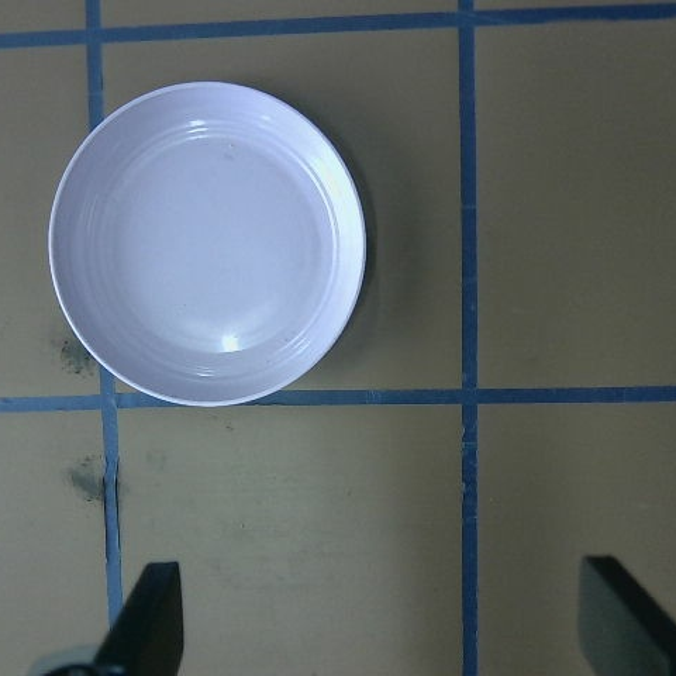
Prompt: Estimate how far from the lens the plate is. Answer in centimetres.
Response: 42.2 centimetres.

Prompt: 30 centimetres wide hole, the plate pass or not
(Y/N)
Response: Y.

